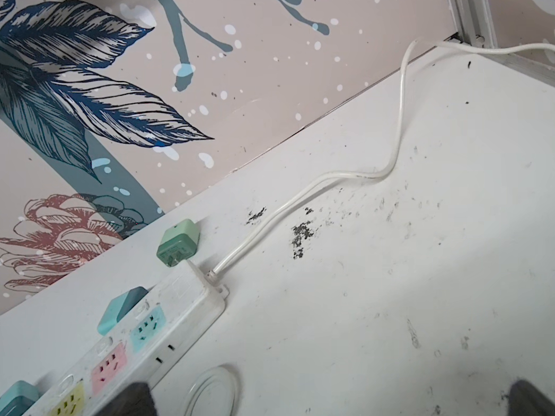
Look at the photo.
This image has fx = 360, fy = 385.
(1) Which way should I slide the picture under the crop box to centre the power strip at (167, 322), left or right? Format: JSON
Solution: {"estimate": "right"}
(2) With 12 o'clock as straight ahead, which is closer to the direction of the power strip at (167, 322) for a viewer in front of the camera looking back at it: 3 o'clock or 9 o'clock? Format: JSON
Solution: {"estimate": "3 o'clock"}
